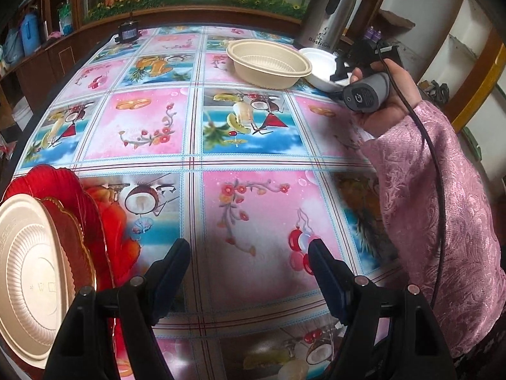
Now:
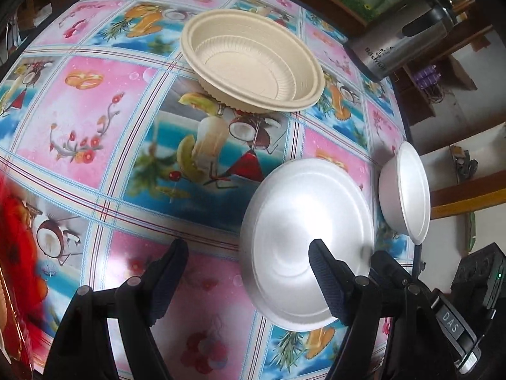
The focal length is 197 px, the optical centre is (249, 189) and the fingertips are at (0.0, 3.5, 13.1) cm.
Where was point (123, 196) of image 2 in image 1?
[203, 151]
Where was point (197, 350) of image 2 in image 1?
[299, 248]
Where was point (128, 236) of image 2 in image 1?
[215, 172]
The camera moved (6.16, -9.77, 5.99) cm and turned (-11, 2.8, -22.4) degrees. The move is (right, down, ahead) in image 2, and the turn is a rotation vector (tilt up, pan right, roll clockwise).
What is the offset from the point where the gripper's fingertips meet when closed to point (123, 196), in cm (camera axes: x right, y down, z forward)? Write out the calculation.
Match in image 1: (203, 151)
Lens distortion: large, but it has little effect on this depth
With the camera's turn undone = (203, 151) rotated by (11, -2.8, 22.4) degrees = (217, 92)
Parallax in y = 92 - 196 = -104 px
Pixels from centre = 92 - 189 = -97 px
Depth = (focal length * move down - pixels from centre * move ahead) / parallax = (197 * (-9.77) - (-97) * 5.99) / (-104) = (-1924.69 - (-581.03)) / (-104) = -1343.66 / (-104) = 12.9 cm
Right of the camera ≈ -9.6 cm
Down from the camera ≈ 0.5 cm
From the fingertips = (right, down, depth) - fingertips = (-9.6, 0.5, 12.9) - (0.0, 3.5, 13.1) = (-9.6, -3.0, -0.2) cm
Between the fingers? no
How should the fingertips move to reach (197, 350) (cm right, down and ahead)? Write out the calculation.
Match in image 1: (299, 248)
Lens distortion: too large to triangulate
Depth ≈ 11.6 cm
Right of the camera ≈ -4.2 cm
Down from the camera ≈ 13.0 cm
From the fingertips = (right, down, depth) - fingertips = (-4.2, 13.0, 11.6) - (0.0, 3.5, 13.1) = (-4.2, 9.5, -1.5) cm
Between the fingers? no
